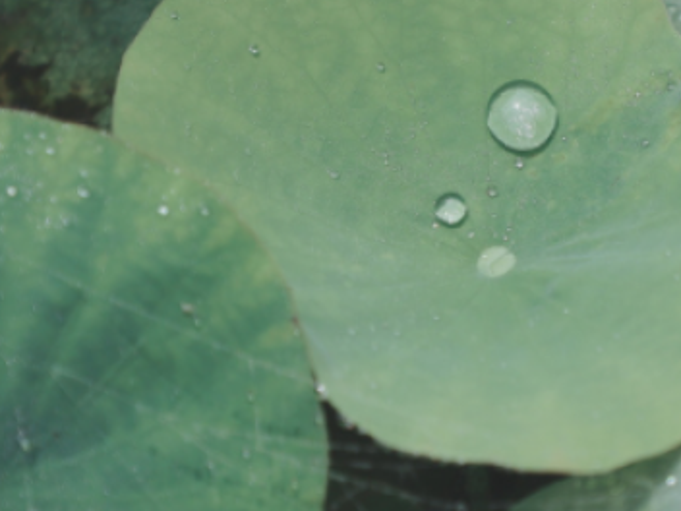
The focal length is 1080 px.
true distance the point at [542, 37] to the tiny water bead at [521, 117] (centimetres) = 1.7
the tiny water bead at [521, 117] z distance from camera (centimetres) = 21.6
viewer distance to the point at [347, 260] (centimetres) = 20.6
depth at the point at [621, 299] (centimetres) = 20.1
